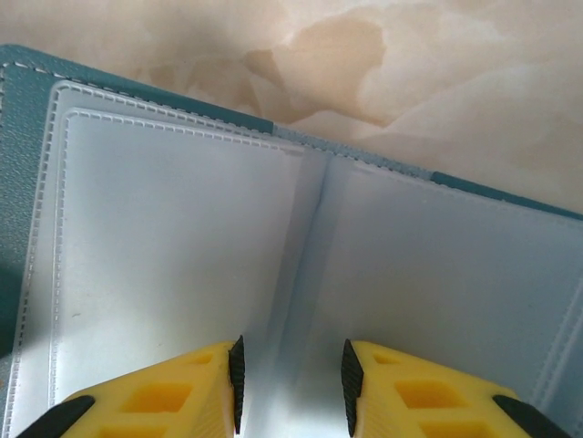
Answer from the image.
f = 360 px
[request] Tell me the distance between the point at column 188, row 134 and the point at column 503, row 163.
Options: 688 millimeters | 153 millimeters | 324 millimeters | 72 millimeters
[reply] 72 millimeters
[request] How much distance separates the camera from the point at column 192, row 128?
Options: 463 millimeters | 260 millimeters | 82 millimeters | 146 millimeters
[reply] 82 millimeters
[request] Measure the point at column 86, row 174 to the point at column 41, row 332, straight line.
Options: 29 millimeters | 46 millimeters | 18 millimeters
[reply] 46 millimeters
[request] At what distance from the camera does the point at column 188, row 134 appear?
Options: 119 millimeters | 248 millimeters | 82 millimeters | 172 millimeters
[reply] 82 millimeters
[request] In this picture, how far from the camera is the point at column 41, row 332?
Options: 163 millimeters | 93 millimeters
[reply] 93 millimeters
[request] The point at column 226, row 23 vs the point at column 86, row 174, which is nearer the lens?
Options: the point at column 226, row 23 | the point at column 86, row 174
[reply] the point at column 86, row 174
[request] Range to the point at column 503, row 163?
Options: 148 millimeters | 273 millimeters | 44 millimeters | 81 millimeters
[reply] 81 millimeters
